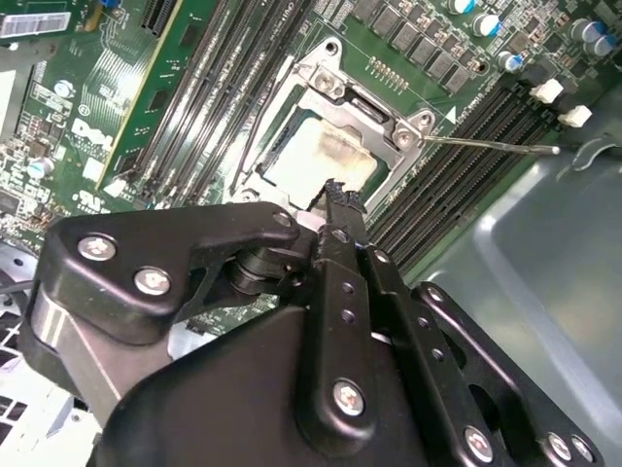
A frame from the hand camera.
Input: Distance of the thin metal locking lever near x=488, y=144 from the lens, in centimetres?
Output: 18.8 centimetres
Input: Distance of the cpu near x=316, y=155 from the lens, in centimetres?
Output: 18.7 centimetres
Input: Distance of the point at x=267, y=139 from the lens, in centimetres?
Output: 18.7 centimetres
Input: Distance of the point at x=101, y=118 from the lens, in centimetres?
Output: 18.4 centimetres
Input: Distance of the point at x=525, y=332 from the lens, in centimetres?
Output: 16.0 centimetres
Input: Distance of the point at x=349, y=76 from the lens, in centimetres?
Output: 17.5 centimetres
